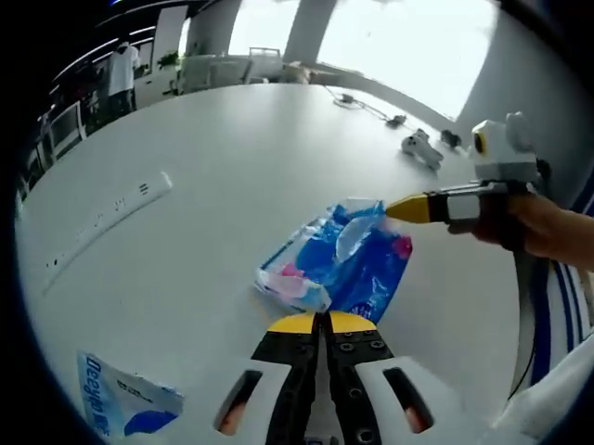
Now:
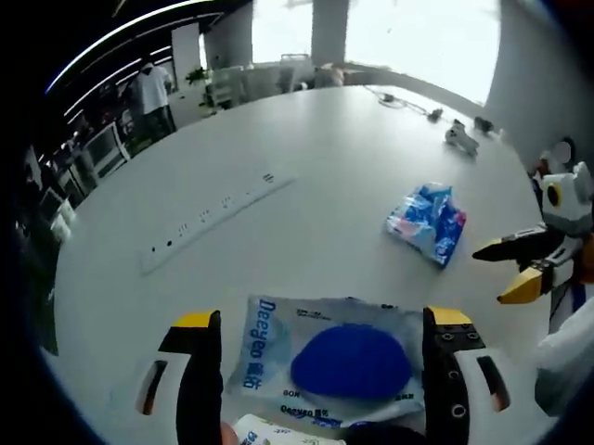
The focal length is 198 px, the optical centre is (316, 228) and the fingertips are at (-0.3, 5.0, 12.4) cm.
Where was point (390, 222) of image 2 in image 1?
[261, 276]
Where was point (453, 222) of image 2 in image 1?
[389, 254]
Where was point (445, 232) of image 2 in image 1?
[369, 278]
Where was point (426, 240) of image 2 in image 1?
[314, 305]
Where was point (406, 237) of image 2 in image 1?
[287, 300]
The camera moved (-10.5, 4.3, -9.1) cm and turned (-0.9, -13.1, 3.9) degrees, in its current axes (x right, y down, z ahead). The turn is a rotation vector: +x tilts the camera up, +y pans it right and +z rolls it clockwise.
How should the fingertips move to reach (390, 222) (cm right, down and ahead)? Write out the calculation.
Match in image 1: (261, 276)
Lens distortion: too large to triangulate
Estimated depth ≈ 25.0 cm
Right of the camera ≈ 9.9 cm
Down from the camera ≈ -0.8 cm
From the fingertips = (right, down, depth) - fingertips = (9.9, -0.8, 25.0) - (-0.3, 5.0, 12.4) = (10.2, -5.8, 12.6) cm
Would closing now pinch that exact spot? no
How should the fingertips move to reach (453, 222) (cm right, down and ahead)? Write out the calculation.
Match in image 1: (389, 254)
Lens distortion: too large to triangulate
Estimated depth ≈ 25.5 cm
Right of the camera ≈ 21.5 cm
Down from the camera ≈ -1.0 cm
From the fingertips = (right, down, depth) - fingertips = (21.5, -1.0, 25.5) - (-0.3, 5.0, 12.4) = (21.8, -6.0, 13.1) cm
Would closing now pinch that exact spot? no
